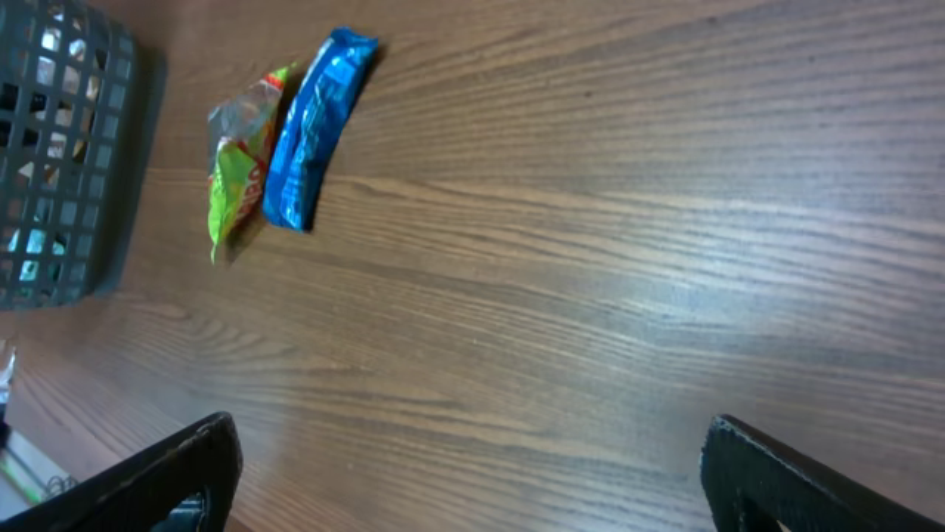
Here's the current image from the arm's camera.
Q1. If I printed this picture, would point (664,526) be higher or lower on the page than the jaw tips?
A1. lower

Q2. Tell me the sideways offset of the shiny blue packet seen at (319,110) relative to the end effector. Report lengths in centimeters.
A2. left: 13.3

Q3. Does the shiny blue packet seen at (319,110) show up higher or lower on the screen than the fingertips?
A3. higher

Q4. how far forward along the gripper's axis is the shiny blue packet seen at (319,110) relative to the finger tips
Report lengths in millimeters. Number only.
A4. 366

